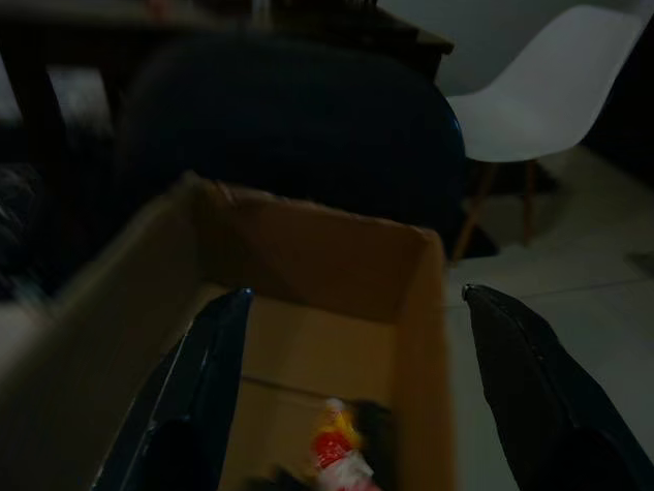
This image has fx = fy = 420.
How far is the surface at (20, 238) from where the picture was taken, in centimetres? 95.4 centimetres from the camera.
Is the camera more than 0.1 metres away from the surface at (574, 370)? nope
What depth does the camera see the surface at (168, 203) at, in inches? 17.6 inches, roughly.
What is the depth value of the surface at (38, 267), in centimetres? Depth: 95.8 centimetres.
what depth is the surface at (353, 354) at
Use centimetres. It's roughly 52.3 centimetres from the lens.
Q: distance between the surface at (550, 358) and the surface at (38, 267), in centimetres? ~112.8 centimetres
